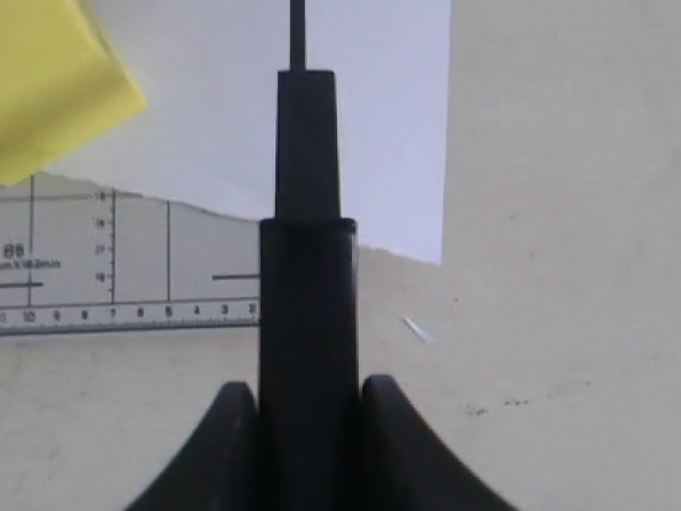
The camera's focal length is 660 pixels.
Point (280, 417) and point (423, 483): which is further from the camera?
Point (280, 417)
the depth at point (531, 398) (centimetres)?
About 26.8cm
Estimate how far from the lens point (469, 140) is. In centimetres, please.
About 28.0cm
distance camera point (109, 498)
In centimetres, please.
About 26.5cm
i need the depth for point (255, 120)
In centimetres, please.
About 24.1cm
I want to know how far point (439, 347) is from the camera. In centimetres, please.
About 27.1cm
